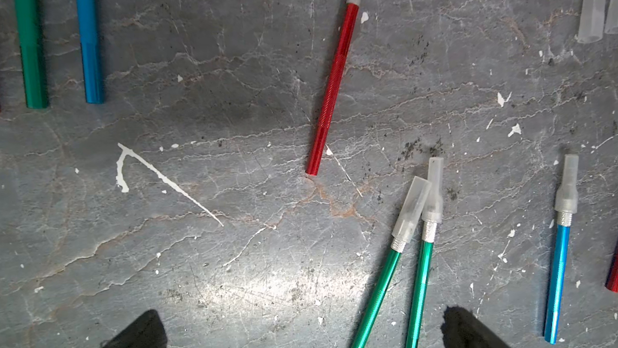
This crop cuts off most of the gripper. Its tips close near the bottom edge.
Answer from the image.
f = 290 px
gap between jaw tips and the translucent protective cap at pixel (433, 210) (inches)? 5.0 in
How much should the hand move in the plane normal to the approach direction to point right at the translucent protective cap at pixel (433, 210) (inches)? right by 3.3 in / down by 0.8 in
